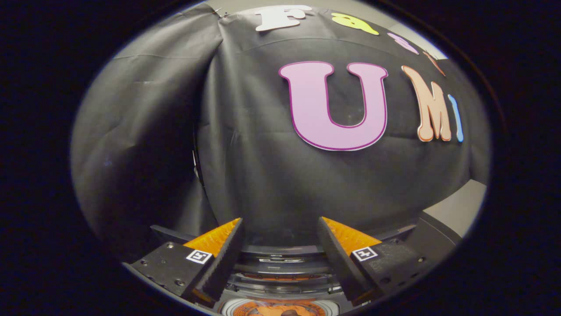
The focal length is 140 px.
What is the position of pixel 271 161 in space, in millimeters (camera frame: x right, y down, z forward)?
(-33, -7, 378)

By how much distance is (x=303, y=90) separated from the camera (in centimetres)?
32.8

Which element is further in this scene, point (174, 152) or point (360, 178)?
point (360, 178)

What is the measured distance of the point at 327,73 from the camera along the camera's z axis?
0.303 meters

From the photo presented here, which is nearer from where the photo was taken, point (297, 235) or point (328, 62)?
point (328, 62)

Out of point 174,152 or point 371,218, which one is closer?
point 174,152

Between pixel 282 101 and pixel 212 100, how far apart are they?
0.184 meters

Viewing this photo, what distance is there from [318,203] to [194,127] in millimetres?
408

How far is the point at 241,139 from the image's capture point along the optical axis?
1.203 feet

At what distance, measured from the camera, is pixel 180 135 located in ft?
0.870

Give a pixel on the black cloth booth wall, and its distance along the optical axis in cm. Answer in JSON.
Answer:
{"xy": [245, 144], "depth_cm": 37.0}

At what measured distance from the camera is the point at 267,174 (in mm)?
385

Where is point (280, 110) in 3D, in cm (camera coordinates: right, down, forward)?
(-1.1, -15.8, 35.2)

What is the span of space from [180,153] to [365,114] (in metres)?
0.478

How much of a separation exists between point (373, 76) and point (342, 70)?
9.7cm

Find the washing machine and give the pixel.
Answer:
[280, 259]

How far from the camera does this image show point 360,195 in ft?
1.196

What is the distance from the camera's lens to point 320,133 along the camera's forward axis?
34.9cm

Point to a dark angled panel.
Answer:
[431,239]

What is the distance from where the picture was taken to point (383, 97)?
0.289m
